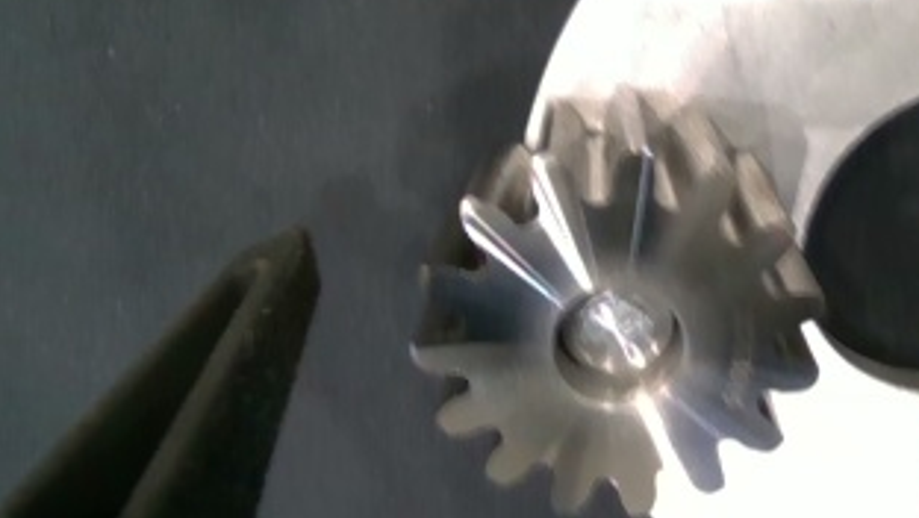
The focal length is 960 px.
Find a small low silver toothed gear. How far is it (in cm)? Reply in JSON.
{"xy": [622, 310], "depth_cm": 11.6}
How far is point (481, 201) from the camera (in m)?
0.112
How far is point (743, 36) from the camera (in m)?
0.134
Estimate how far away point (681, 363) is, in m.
0.116
